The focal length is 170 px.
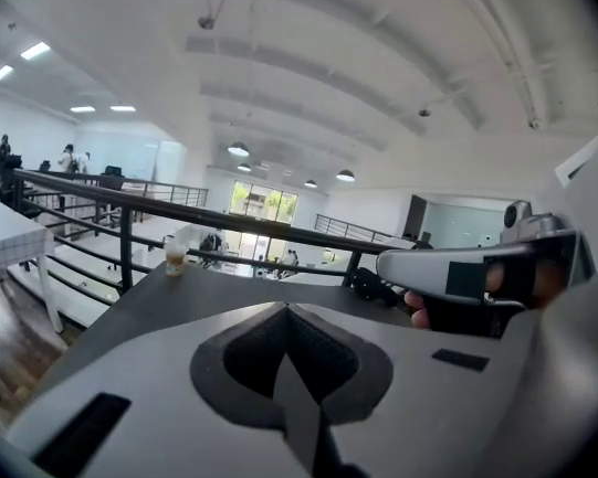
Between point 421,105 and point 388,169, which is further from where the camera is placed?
point 388,169

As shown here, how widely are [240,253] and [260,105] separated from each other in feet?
19.731

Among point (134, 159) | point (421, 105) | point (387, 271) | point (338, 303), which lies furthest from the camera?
point (134, 159)

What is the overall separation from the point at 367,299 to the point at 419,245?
0.616 meters

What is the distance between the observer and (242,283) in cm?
73.3

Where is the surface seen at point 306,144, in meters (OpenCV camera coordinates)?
(0.319, -3.370, 5.411)

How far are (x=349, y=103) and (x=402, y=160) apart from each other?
2.279m

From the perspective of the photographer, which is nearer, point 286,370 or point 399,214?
point 286,370

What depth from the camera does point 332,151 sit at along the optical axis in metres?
5.827

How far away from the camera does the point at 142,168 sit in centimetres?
352.6

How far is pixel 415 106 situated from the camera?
8.359 feet

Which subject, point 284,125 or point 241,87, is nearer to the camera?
point 241,87

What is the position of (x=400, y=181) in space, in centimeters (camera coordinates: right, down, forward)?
(294.4, -158.5, 429.3)

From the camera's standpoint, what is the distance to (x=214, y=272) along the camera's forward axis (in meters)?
0.742

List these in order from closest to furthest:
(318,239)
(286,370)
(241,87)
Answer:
(286,370) < (318,239) < (241,87)

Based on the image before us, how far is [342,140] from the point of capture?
4851 mm

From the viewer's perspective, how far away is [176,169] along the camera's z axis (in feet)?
13.327

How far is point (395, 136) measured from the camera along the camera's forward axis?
390.7cm

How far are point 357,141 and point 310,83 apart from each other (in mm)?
2594

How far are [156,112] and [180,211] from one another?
131.09 inches

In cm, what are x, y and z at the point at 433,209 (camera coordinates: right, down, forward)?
(458.4, -90.5, 485.8)

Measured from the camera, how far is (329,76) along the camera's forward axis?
7.912 ft

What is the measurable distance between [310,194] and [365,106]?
14.101 feet
